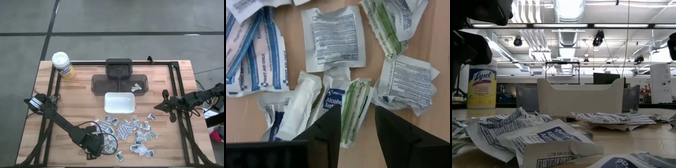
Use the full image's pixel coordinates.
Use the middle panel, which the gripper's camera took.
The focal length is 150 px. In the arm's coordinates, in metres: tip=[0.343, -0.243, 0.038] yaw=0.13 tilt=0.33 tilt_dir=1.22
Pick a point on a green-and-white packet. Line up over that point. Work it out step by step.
Green-and-white packet: at (354, 109)
Going straight down, the gripper lands at: (356, 108)
Gap right in the image ≈ -0.002 m
Gap up in the image ≈ -0.001 m
Image right, in the arm's axes = (cos(yaw), sin(yaw)) = (cos(0.13), sin(0.13)) = (0.992, 0.130)
Image up, in the arm's axes = (-sin(yaw), cos(yaw)) = (-0.130, 0.992)
Move = gap right × image right + gap up × image up = -0.002 × (0.992, 0.130) + (-0.001) × (-0.130, 0.992) = (-0.002, -0.001) m
New position = tip + move = (0.343, -0.243) + (-0.002, -0.001) = (0.341, -0.244) m
Length of the move = √((-0.002)² + (-0.001)²) = 0.002 m
Lined up before moving (within 0.02 m)? 0.002 < 0.02, so yes
